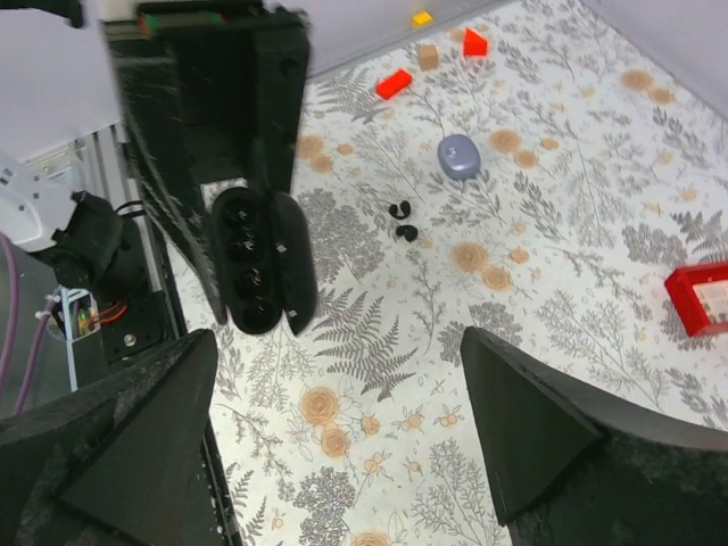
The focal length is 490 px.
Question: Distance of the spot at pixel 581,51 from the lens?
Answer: Roughly 71.3 centimeters.

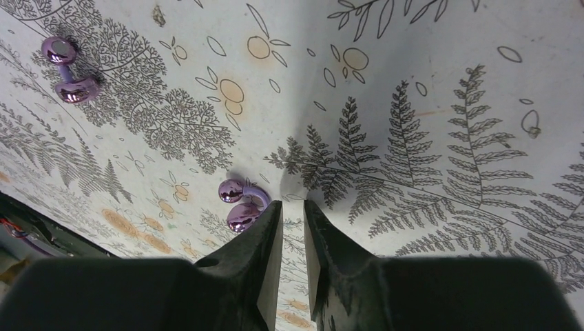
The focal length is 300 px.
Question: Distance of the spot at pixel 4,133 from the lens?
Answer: Roughly 24.2 centimeters.

